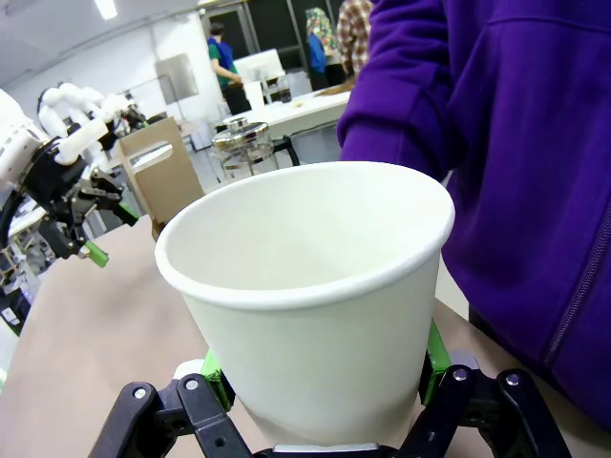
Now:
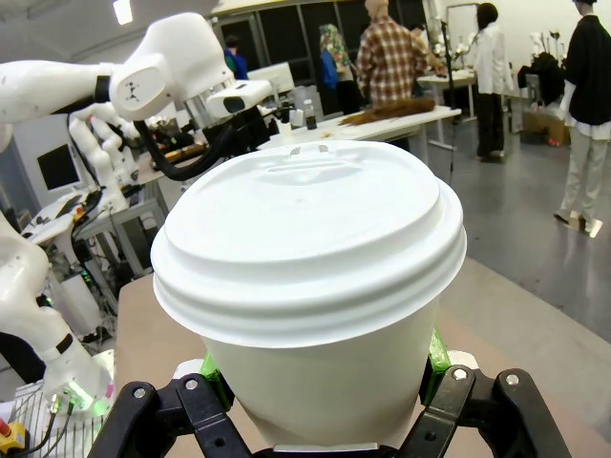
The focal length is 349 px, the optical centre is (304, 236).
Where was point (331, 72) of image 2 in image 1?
[319, 56]
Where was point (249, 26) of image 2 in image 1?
[237, 16]
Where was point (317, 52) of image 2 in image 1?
[305, 38]
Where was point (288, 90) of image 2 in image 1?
[277, 77]
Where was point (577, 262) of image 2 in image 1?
hidden
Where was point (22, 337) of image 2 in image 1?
out of view
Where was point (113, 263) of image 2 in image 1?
hidden
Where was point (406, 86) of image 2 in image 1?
hidden
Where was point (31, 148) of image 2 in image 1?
hidden
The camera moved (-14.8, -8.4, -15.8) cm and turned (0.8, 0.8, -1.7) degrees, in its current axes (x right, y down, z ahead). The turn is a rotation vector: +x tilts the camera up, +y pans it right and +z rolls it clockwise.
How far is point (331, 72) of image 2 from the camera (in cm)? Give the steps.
Match in image 1: (319, 56)
Lens distortion: too large to triangulate
Estimated depth: about 408.9 cm
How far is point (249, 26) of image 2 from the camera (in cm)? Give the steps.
Match in image 1: (237, 16)
Lens distortion: too large to triangulate
Estimated depth: about 529.2 cm
